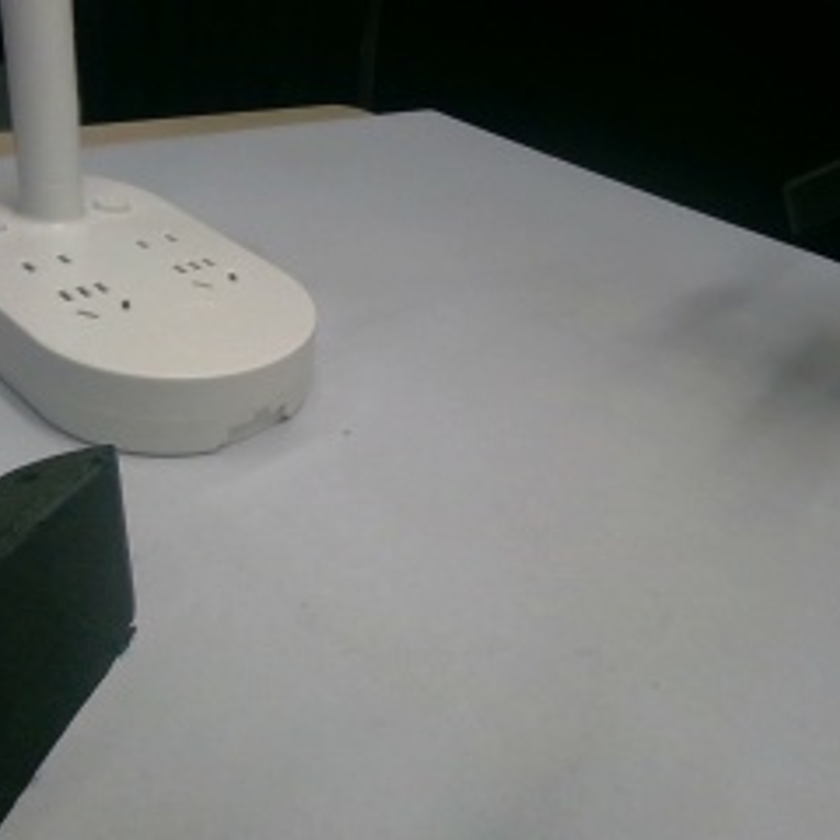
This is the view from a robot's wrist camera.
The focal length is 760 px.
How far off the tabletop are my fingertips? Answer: 9.2cm
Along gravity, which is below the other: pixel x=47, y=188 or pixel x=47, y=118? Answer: pixel x=47, y=188
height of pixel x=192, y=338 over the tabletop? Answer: 3.0cm
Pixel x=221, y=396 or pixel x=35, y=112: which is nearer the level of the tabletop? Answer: pixel x=221, y=396
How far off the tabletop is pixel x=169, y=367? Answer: 3.0cm
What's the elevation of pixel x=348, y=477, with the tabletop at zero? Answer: 0.0cm
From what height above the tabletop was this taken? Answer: 16.0cm
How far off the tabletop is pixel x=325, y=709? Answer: 0.0cm
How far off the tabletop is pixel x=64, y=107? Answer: 7.3cm
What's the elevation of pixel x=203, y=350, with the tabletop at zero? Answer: 3.0cm
